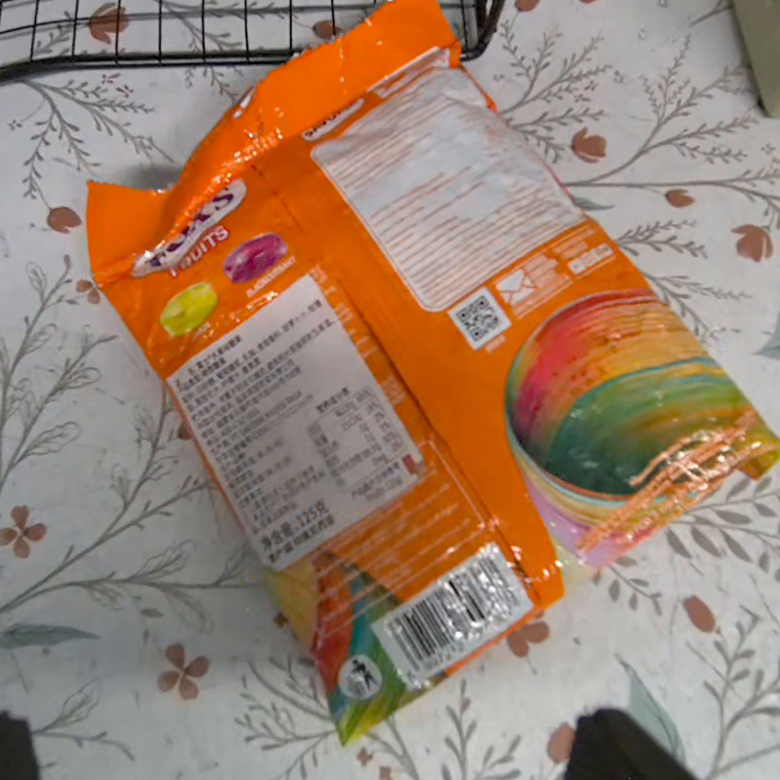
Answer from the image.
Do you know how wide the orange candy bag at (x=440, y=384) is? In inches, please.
That'd be about 4.8 in.

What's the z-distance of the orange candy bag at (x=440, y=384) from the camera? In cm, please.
Approximately 16.7 cm.

